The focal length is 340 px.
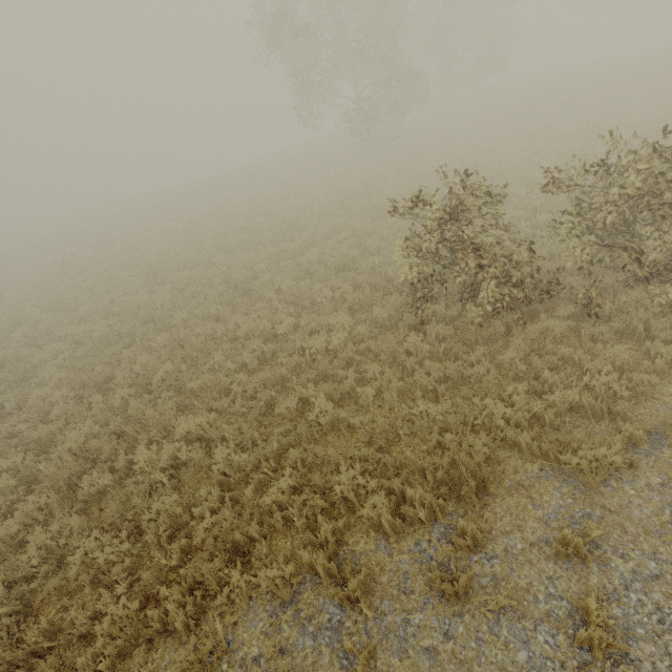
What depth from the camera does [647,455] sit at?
4.22 m

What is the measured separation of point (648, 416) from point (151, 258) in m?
18.6

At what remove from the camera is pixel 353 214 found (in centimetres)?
1479

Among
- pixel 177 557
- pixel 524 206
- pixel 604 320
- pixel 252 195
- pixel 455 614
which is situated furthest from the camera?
pixel 252 195

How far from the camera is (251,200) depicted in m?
21.0

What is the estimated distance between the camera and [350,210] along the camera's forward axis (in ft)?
50.8

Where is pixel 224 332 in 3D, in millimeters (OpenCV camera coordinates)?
(-3079, -101, 9250)

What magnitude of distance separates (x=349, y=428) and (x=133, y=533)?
3.67 m

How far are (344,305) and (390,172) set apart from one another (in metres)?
13.4

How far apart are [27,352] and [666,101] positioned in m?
27.6

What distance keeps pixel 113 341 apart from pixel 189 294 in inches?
109

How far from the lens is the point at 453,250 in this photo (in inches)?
261

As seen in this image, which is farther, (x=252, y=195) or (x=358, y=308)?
(x=252, y=195)

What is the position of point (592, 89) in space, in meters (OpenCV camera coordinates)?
(15.89, -15.24, 20.80)

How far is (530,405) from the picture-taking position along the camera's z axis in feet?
16.4

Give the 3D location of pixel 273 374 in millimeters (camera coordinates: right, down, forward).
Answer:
(-1324, 812, 7121)

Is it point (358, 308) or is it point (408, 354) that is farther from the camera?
point (358, 308)

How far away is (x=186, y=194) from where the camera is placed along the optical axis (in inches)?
1257

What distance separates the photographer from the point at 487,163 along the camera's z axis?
593 inches

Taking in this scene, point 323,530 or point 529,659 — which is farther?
point 323,530

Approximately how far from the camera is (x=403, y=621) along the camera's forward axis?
3.55 metres

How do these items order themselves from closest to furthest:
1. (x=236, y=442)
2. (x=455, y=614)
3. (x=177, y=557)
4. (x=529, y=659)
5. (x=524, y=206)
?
(x=529, y=659)
(x=455, y=614)
(x=177, y=557)
(x=236, y=442)
(x=524, y=206)
